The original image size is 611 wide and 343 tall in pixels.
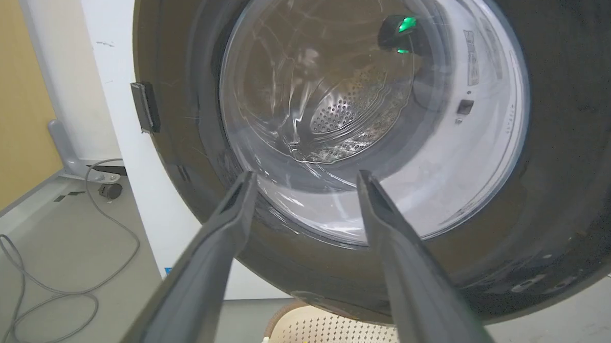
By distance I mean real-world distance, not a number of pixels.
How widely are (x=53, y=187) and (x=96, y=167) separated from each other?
0.143 m

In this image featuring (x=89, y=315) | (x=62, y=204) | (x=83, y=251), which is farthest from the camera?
(x=62, y=204)

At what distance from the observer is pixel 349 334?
48.8 cm

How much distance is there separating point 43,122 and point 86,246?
42.6 cm

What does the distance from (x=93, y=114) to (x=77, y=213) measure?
1.083 feet

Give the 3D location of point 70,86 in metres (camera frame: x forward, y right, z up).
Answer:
(0.772, -0.754, 0.272)

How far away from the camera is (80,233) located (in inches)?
28.57

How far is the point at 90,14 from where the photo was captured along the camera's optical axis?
265 millimetres

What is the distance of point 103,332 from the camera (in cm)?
51.1

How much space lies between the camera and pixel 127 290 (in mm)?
594

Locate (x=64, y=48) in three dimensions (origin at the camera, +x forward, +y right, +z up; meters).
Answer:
(0.711, -0.726, 0.369)

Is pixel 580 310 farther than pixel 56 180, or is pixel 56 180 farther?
pixel 56 180

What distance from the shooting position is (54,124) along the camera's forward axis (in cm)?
78.4

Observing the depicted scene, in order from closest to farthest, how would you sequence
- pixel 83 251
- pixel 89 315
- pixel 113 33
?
pixel 113 33, pixel 89 315, pixel 83 251

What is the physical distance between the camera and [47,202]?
82.6cm

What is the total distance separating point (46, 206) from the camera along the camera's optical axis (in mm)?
811

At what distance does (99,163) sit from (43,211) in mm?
221

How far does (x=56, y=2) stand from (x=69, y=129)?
402 mm

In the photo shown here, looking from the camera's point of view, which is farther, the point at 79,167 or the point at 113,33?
the point at 79,167

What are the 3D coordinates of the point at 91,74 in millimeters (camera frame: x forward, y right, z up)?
(759, -672, 303)

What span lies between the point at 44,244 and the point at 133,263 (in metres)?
0.288

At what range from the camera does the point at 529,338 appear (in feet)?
1.764

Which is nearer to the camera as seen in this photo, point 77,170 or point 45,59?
point 45,59
